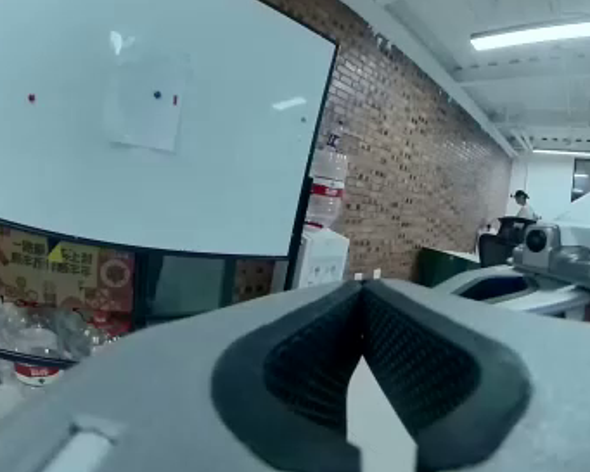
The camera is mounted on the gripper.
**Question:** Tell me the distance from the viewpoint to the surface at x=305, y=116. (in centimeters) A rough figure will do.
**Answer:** 87 centimeters

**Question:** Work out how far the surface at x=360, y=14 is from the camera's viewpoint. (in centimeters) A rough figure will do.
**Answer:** 144 centimeters

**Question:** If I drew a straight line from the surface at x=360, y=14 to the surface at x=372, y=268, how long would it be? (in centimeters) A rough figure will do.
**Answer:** 213 centimeters

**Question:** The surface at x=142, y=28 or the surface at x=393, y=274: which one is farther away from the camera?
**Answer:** The surface at x=393, y=274

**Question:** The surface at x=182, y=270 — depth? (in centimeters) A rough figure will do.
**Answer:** 124 centimeters

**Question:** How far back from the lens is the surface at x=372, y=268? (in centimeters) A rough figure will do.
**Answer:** 228 centimeters

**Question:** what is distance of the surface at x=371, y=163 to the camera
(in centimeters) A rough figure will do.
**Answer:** 194 centimeters

